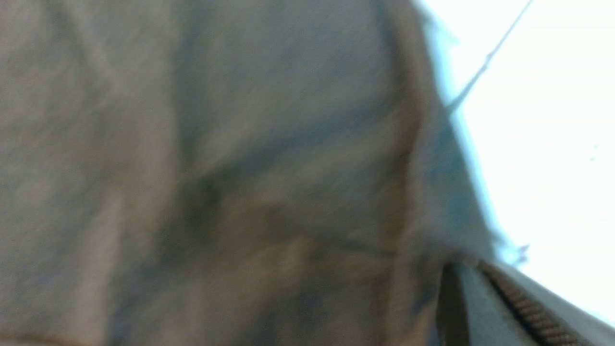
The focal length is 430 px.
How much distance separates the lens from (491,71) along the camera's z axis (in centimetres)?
15.1

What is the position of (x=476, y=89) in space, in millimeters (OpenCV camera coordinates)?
(55, -31, 150)

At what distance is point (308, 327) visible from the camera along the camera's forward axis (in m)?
0.139

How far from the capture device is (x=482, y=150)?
14.8 centimetres

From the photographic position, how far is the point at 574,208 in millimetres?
148

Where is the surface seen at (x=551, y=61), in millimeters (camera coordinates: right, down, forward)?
(81, -41, 152)

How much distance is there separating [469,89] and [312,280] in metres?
0.084

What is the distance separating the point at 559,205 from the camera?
147mm

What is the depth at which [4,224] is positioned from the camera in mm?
143

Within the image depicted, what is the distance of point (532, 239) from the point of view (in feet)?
0.478

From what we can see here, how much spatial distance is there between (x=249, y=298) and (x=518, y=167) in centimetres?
10.0

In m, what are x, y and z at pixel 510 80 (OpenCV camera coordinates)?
(0.066, -0.035, 0.151)

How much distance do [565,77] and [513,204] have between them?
1.91 inches

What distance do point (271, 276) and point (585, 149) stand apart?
0.375 ft

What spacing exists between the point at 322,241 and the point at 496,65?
0.085m

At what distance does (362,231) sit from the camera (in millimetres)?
141

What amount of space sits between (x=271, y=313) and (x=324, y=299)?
0.057ft

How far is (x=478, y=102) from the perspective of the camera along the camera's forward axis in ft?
0.490
